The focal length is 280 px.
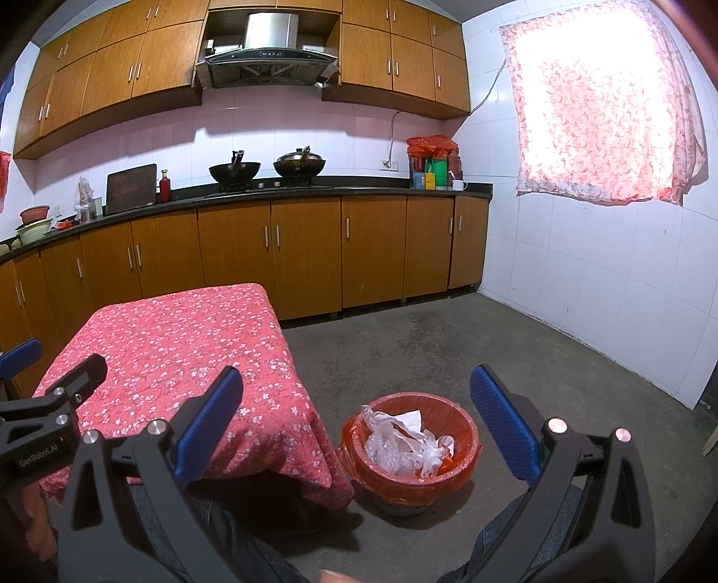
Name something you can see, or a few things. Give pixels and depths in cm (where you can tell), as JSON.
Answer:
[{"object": "orange bag", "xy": [466, 437], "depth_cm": 52.4}, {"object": "pink flowered curtain", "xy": [601, 103]}, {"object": "black counter", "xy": [313, 191], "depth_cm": 132.0}, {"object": "grey concrete floor", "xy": [471, 350], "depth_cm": 129.5}]

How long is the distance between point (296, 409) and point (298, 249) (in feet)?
3.814

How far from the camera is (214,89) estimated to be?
1.321 metres

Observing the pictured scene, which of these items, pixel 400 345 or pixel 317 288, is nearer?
pixel 400 345

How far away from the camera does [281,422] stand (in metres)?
0.302

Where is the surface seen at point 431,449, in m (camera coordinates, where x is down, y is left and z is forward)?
(0.329, -0.156, 0.497)

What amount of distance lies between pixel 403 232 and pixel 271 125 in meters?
1.169

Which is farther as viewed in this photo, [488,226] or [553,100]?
[488,226]

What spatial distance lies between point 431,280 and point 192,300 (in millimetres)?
1505

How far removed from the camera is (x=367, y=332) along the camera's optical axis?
4.934 feet

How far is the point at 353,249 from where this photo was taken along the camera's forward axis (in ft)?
4.984

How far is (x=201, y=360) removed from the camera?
15.40 inches

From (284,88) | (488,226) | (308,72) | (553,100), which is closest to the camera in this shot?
(553,100)

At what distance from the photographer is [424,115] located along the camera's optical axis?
1.945 meters

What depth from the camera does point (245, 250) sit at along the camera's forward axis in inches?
50.63

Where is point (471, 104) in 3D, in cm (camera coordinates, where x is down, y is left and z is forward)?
(-150.9, -91.2, 168.6)

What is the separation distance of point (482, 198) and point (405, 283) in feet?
2.797

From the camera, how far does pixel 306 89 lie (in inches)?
61.94
